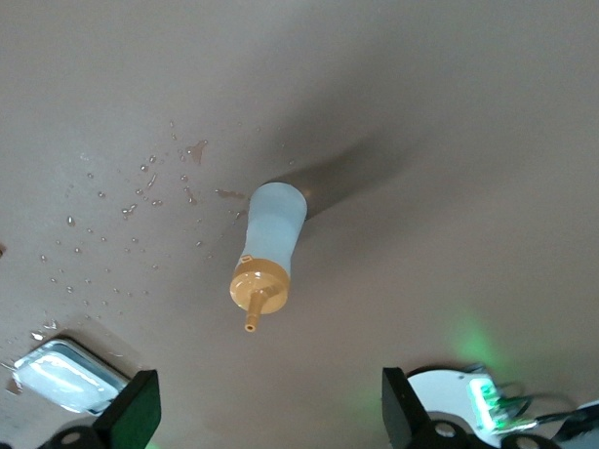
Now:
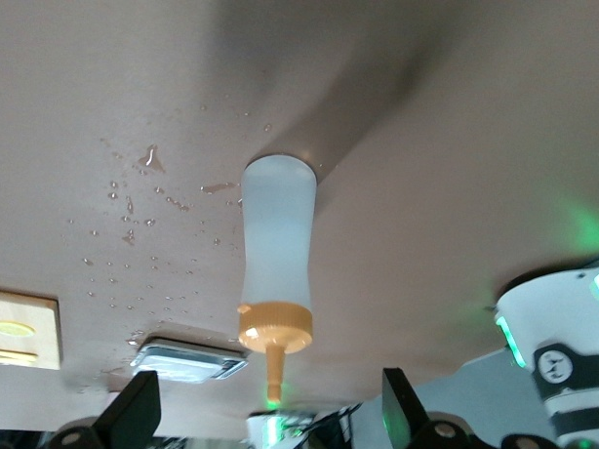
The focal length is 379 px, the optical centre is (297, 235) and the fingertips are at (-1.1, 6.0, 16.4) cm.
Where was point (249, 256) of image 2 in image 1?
[252, 234]
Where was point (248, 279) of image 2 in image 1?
[249, 247]
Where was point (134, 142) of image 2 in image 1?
[193, 132]
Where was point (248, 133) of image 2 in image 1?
[276, 160]
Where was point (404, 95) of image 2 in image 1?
[386, 176]
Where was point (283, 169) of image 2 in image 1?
[288, 195]
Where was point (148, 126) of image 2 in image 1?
[213, 125]
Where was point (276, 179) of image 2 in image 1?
[281, 200]
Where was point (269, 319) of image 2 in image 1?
[266, 269]
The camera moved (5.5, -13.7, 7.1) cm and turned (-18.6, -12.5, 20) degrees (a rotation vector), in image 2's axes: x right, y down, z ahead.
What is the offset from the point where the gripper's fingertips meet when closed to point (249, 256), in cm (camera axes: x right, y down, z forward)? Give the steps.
Match in image 1: (252, 234)
Lens distortion: small
Corrected for the turn = (252, 234) rotated by (18.6, 12.5, -20) degrees = (314, 110)
Disparity in y = 110 − 256 = -146 px
Pixels from centre = 110 − 235 = -125 px
Depth = (focal length × move down − pixels from centre × move ahead) / disparity = (379 × (-13.7) − (-125) × 7.1) / (-146) = (-5192.3 − (-887.5)) / (-146) = -4304.8 / (-146) = 29.5 cm
Right of the camera = (x − centre x) × depth / focal length = (249 − 297) × 29.5 / 379 = -3.7 cm
Down from the camera = (y − centre y) × depth / focal length = (256 − 235) × 29.5 / 379 = 1.6 cm
From the fingertips = (right, down, depth) − fingertips = (-3.7, 1.6, 29.5) − (-1.1, 6.0, 16.4) = (-2.6, -4.4, 13.1) cm
Would closing now pinch that exact spot? no
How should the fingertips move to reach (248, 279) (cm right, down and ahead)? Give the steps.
Match in image 1: (249, 247)
Lens distortion: small
Corrected for the turn = (249, 247) rotated by (18.6, 12.5, -20) degrees = (316, 125)
Disparity in y = 125 − 279 = -154 px
Pixels from centre = 125 − 235 = -110 px
Depth = (focal length × move down − pixels from centre × move ahead) / disparity = (379 × (-13.7) − (-110) × 7.1) / (-154) = (-5192.3 − (-781)) / (-154) = -4411.3 / (-154) = 28.6 cm
Right of the camera = (x − centre x) × depth / focal length = (248 − 297) × 28.6 / 379 = -3.7 cm
Down from the camera = (y − centre y) × depth / focal length = (279 − 235) × 28.6 / 379 = 3.3 cm
From the fingertips = (right, down, depth) − fingertips = (-3.7, 3.3, 28.6) − (-1.1, 6.0, 16.4) = (-2.6, -2.7, 12.2) cm
Would closing now pinch that exact spot? no
